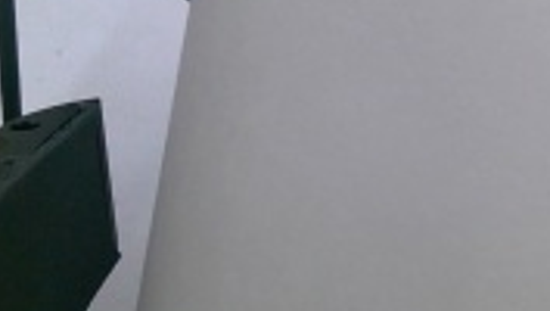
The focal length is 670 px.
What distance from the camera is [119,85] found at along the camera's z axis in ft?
1.103

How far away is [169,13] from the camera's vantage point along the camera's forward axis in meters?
0.408

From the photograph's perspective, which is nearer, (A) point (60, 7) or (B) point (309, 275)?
(B) point (309, 275)

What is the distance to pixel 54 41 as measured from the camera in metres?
0.360

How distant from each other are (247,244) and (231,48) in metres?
0.028

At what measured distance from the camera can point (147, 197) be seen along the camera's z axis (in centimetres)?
27.6

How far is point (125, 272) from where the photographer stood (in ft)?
0.803

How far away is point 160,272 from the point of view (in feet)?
0.194

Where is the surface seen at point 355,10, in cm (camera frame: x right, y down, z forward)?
(0.9, -1.5, 7.1)

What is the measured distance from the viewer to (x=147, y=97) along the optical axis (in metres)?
0.332

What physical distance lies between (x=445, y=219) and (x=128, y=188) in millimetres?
238

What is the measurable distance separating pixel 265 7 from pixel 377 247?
3.4 cm

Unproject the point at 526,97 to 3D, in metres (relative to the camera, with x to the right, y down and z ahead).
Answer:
(0.021, -0.005, 0.055)

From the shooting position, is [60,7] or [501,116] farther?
[60,7]

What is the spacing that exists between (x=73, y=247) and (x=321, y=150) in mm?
48

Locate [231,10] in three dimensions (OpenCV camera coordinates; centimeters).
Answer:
(-0.5, -1.7, 7.7)

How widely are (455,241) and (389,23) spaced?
2.2 centimetres

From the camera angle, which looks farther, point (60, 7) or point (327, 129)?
point (60, 7)

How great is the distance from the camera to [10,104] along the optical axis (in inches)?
9.37

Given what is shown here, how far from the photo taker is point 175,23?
15.79 inches
